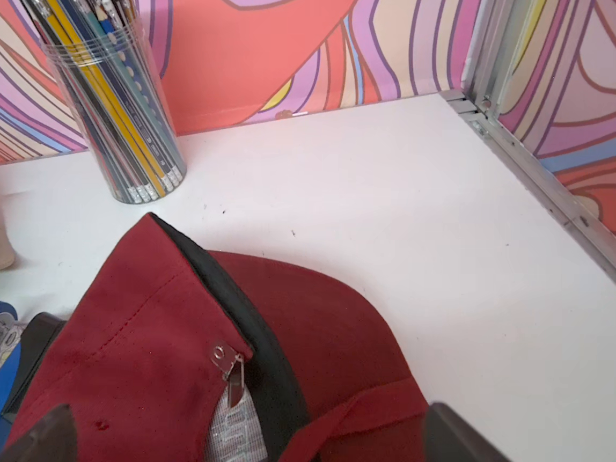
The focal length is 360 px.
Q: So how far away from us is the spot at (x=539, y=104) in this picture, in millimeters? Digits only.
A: 415
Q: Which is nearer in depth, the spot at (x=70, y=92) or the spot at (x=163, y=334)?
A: spot at (x=163, y=334)
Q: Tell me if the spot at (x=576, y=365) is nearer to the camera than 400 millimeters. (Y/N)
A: Y
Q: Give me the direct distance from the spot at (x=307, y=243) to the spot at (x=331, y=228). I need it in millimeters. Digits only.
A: 27
